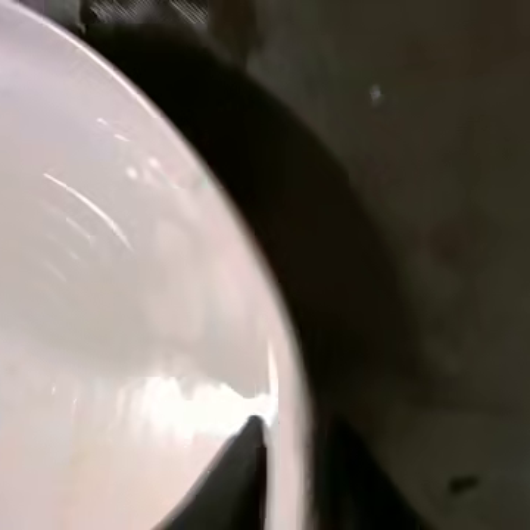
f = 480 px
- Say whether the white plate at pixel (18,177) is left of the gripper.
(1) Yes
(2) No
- 1
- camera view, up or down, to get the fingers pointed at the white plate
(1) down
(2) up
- 2
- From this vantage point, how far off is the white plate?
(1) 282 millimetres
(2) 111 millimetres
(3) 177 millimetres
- 2
